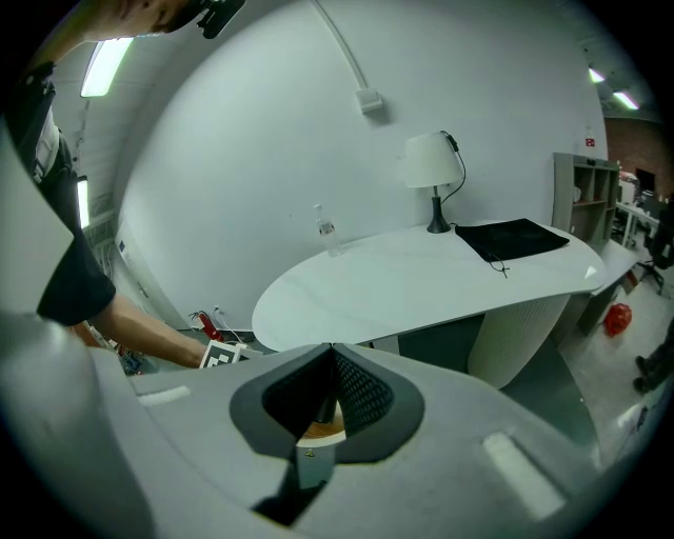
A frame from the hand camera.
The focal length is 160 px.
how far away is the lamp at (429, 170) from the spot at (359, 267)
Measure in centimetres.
Straight line: 38.2cm.
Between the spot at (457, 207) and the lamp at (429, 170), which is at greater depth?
The farther one is the spot at (457, 207).
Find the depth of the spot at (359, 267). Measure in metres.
Roughly 0.522m from the viewpoint.
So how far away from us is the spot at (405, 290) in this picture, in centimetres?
It's 36.0cm away.
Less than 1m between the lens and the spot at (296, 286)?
yes
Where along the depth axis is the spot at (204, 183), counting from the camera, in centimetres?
The spot at (204, 183) sits about 73.0cm away.
